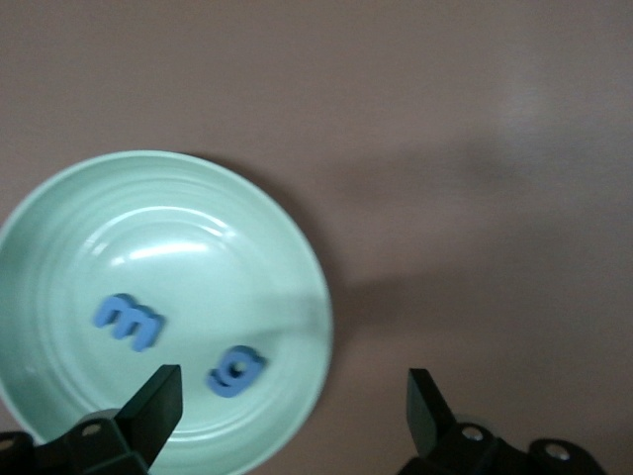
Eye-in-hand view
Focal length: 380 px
To center the green plate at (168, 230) on the tool axis, the gripper moves 0.082 meters to the left and 0.063 meters up.
In the pointing direction, the distance still to close between the jaws and the green plate is 0.074 meters.
